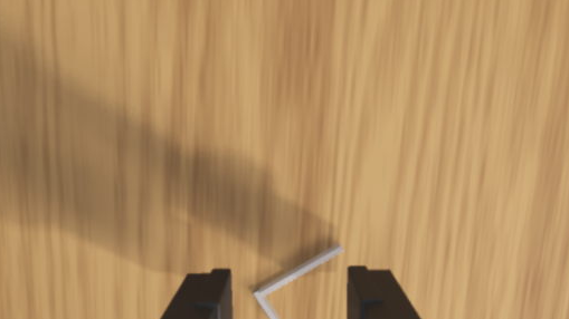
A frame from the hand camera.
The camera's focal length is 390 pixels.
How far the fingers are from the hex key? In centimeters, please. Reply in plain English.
From the fingertips, the distance to the hex key comes to 2 cm.
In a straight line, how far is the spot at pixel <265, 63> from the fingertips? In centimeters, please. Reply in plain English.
The distance from the fingertips to the spot at pixel <265, 63> is 9 cm.
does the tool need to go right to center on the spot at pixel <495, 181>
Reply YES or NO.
YES
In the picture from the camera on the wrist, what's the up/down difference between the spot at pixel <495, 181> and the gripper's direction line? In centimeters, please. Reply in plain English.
To bring the jaws onto the spot at pixel <495, 181> vertically in the wrist view, the gripper should travel 4 cm up.
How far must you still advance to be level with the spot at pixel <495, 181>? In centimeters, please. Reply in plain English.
Along where the gripper points, the separation between its tips and the spot at pixel <495, 181> is 2 cm.
